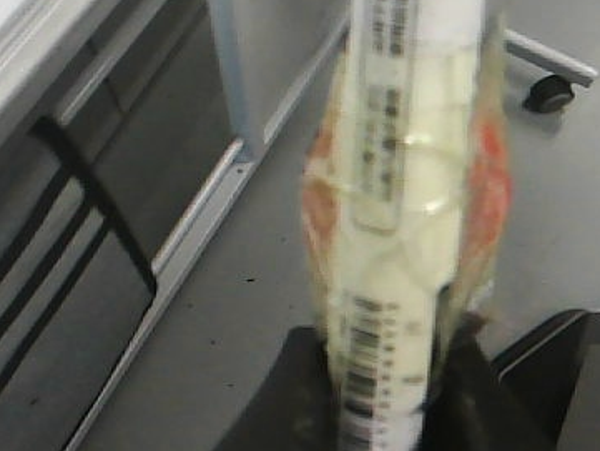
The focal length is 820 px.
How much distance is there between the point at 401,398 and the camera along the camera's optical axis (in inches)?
4.07

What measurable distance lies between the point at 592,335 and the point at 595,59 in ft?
1.588

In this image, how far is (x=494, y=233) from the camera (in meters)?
0.106

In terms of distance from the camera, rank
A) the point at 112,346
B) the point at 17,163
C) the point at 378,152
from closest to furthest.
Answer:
the point at 378,152 → the point at 17,163 → the point at 112,346

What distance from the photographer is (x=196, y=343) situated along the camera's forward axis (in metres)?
1.084

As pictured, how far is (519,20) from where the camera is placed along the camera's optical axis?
4.120 feet

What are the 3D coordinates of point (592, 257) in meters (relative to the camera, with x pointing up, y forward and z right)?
(-0.045, 1.124, 0.409)

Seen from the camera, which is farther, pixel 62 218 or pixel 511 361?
pixel 511 361

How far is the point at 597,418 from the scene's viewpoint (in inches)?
32.11

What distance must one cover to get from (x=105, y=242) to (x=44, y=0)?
22.8 centimetres

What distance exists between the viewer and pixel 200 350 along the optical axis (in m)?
1.082

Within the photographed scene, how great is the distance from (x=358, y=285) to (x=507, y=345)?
102.9cm

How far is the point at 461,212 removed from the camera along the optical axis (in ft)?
0.313

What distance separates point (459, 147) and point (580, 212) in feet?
3.686

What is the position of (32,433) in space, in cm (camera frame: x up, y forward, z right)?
(-13.0, 55.8, -16.8)

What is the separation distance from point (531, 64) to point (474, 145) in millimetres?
1196

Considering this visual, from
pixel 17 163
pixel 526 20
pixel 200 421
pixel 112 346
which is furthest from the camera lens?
pixel 526 20

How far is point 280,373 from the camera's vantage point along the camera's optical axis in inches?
3.93

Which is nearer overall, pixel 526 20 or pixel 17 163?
pixel 17 163

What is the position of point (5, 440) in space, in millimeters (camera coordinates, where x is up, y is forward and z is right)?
(-126, 523, -172)

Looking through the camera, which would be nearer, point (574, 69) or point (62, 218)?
point (62, 218)

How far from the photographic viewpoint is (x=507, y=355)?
1.009 m

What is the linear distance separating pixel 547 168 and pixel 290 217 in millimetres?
383
